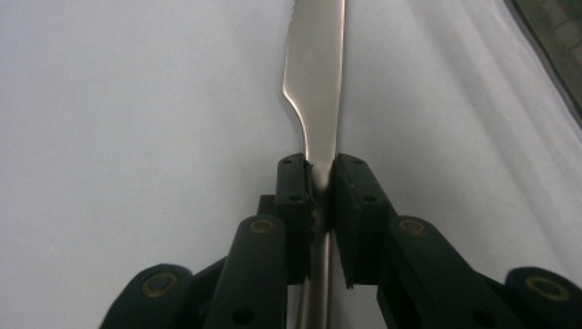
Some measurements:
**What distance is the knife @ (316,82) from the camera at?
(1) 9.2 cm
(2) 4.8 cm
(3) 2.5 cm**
(1) 9.2 cm

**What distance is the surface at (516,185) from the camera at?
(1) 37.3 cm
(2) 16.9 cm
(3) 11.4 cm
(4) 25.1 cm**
(3) 11.4 cm

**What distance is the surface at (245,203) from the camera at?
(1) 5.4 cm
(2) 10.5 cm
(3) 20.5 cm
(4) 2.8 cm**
(2) 10.5 cm

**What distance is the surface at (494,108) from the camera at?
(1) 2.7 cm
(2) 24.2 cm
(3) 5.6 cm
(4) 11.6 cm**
(4) 11.6 cm

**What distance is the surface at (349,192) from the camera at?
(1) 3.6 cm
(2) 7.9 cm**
(2) 7.9 cm

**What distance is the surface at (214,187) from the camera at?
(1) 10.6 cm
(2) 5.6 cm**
(1) 10.6 cm

